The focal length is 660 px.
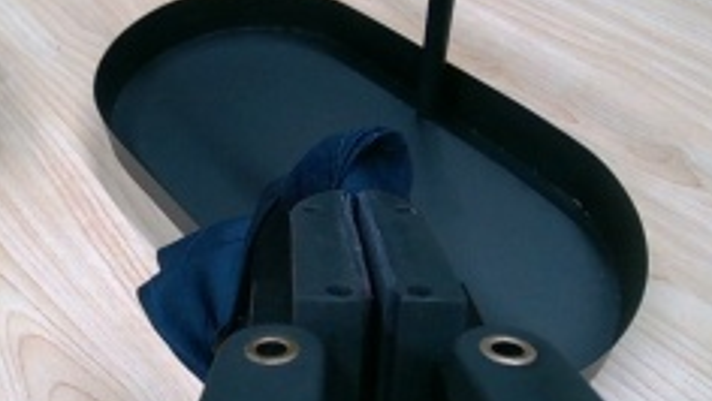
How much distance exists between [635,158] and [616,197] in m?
0.064

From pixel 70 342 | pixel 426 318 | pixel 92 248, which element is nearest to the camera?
pixel 426 318

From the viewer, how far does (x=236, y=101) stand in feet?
1.189

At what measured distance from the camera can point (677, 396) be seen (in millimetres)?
253

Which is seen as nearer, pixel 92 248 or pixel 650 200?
pixel 92 248

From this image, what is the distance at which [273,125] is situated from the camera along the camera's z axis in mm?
350

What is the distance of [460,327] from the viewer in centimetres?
8.1

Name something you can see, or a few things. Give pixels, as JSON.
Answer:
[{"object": "blue cloth", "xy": [221, 263]}]

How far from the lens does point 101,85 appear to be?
337 mm

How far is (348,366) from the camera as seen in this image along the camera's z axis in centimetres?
8.1

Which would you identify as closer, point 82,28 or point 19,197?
point 19,197

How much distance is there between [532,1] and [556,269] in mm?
217

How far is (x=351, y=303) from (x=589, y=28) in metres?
0.383

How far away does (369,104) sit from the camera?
1.183 ft

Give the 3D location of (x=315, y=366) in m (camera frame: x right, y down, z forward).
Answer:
(-0.004, 0.018, 0.068)

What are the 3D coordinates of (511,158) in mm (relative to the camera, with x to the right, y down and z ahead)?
(75, -20, 331)

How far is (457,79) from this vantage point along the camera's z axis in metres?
0.334

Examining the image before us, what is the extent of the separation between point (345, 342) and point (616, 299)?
0.749 feet
